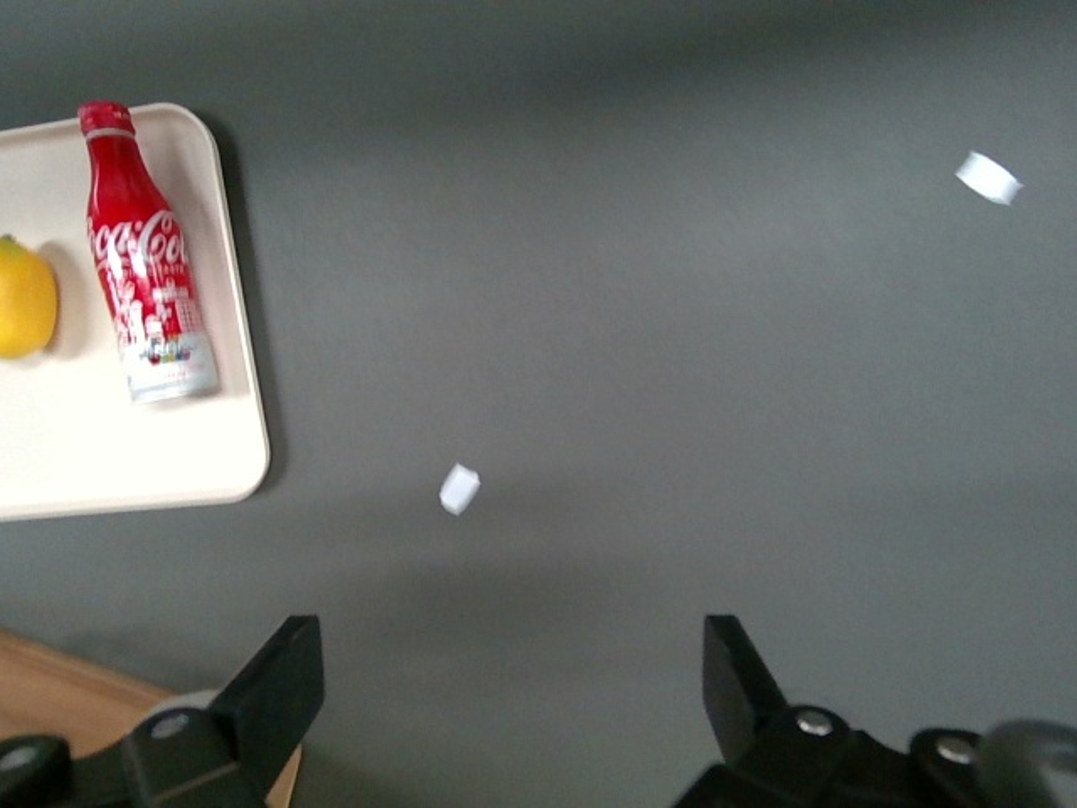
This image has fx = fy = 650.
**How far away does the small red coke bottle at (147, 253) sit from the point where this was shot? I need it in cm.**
The camera is 40.8 centimetres from the small red coke bottle at (147, 253).

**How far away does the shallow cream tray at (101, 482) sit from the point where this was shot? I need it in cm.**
The camera is 47.3 centimetres from the shallow cream tray at (101, 482).

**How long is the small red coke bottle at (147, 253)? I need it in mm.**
Maybe 189 millimetres.

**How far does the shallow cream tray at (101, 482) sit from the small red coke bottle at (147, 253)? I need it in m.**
My estimate is 0.183 metres.

